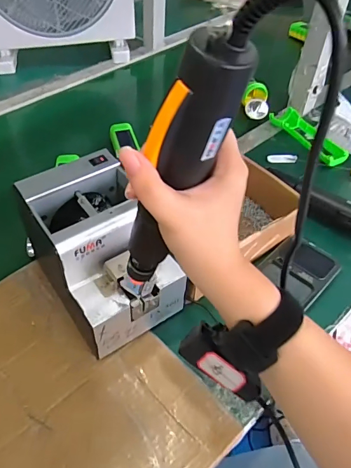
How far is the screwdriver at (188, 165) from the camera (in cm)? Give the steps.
Opposite edges: (228, 35), (127, 271)
Real span across the line of sight ~ 17.6 cm
Apparent span = sqrt((228 - 127)**2 + (271 - 35)**2) = 257 px
Focal length ~ 390 px
Depth = focal length * real span / apparent span = 390 * 17.6 / 257 = 26.7 cm
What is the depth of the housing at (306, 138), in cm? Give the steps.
Opposite edges: (270, 113), (338, 165)
Real span across the line of sight ~ 15.8 cm
Apparent span = sqrt((338 - 270)**2 + (165 - 113)**2) = 86 px
Depth = focal length * real span / apparent span = 390 * 15.8 / 86 = 71.7 cm
